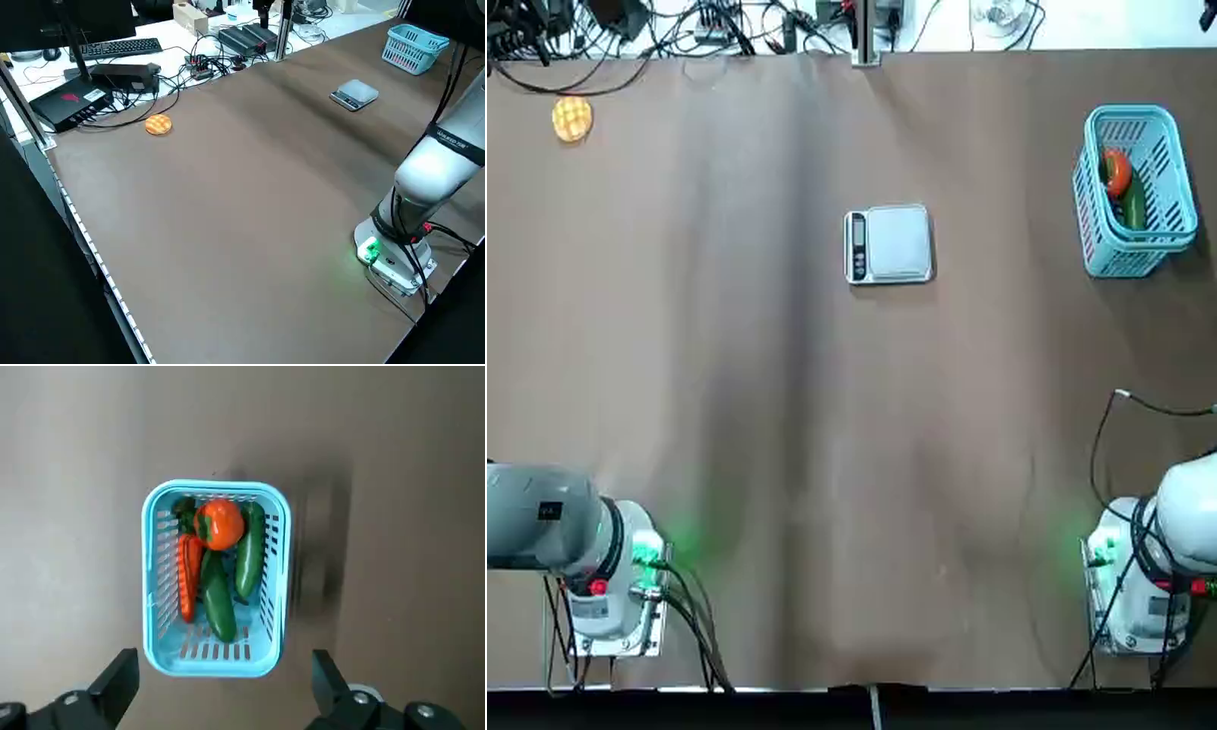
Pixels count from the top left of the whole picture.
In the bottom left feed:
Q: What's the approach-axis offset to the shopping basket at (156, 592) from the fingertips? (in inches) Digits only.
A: 10.6
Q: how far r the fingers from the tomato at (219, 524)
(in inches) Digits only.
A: 12.6
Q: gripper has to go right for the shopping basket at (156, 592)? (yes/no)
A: no
